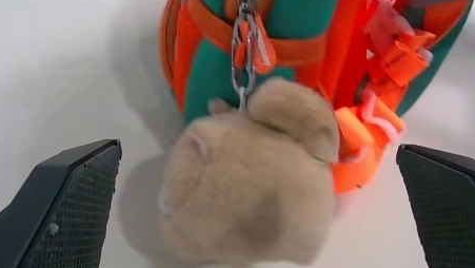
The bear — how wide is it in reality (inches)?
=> Maybe 2.3 inches.
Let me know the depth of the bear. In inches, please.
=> 5.4 inches, roughly.
